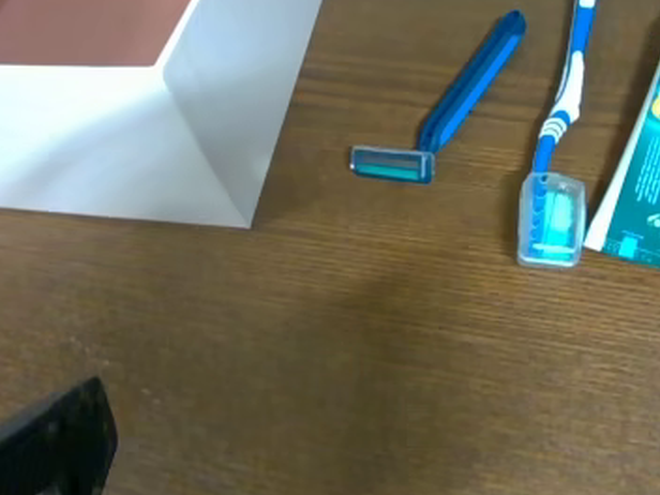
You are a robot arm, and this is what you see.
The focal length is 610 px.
Is more or less of the blue-and-white toothbrush located at (548, 224) found on the photo's right half than on its left half?
more
Which side of the blue-and-white toothbrush located at (548, 224) would I tap, right or left as seen in the image, to move it closer to the blue razor located at (377, 162)?
right
